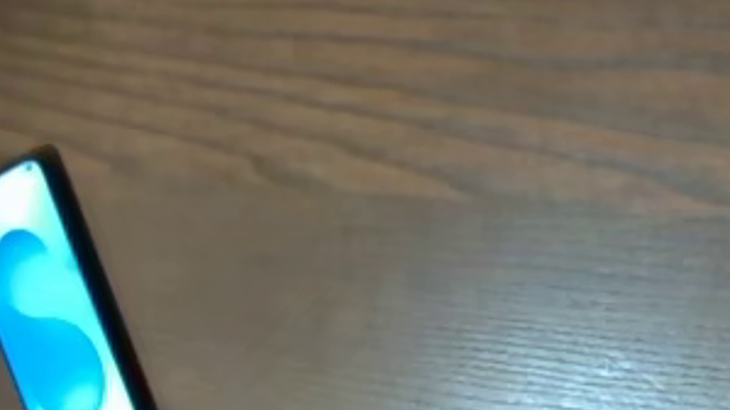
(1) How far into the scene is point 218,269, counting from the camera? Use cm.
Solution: Roughly 37.9 cm from the viewpoint.
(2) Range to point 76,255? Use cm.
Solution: Roughly 40.9 cm from the viewpoint.
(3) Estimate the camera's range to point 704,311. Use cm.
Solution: Approximately 27.1 cm.
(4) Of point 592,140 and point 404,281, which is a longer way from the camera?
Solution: point 404,281
